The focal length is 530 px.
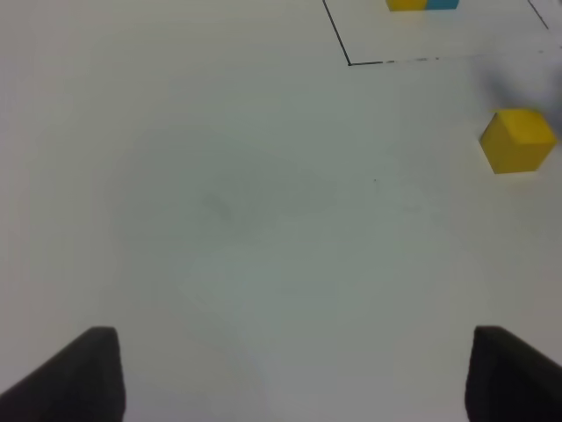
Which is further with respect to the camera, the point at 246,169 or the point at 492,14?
the point at 492,14

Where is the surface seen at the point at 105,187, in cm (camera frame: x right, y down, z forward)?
(-14.1, -2.1, 41.9)

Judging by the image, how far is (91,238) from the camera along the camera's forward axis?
1.289 feet

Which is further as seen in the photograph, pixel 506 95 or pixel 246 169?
pixel 506 95

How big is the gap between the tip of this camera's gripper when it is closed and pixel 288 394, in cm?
23.5

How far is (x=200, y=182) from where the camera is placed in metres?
0.431

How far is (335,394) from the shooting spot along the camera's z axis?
345mm

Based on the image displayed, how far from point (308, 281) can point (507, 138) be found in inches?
8.11

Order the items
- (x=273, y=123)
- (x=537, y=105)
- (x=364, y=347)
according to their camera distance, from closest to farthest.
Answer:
(x=364, y=347) → (x=273, y=123) → (x=537, y=105)

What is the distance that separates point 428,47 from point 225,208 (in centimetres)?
29.0

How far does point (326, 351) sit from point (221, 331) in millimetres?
72

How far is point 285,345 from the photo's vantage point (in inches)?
14.20

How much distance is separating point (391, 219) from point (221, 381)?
18.4 centimetres

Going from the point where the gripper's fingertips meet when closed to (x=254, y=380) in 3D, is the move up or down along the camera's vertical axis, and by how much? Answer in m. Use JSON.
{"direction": "down", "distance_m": 0.077}

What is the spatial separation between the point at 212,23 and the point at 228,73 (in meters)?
0.074

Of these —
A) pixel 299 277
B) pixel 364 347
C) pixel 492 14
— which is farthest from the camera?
pixel 492 14

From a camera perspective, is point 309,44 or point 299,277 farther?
point 309,44

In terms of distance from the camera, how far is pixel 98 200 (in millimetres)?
412

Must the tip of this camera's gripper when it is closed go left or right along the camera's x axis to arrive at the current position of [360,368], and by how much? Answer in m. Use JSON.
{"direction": "right", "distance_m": 0.046}

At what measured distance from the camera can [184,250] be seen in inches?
15.53

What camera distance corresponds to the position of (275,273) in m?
0.391

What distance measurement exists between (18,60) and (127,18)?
113 mm

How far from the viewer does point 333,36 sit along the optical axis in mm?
550

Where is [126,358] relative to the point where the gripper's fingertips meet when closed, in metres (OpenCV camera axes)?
(-0.106, 0.063, 0.222)

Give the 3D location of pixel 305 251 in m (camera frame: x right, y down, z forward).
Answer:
(0.015, 0.028, 0.403)

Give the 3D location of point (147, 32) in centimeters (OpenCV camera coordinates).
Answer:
(-13.6, -17.9, 52.6)

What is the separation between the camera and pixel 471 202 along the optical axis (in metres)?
0.445
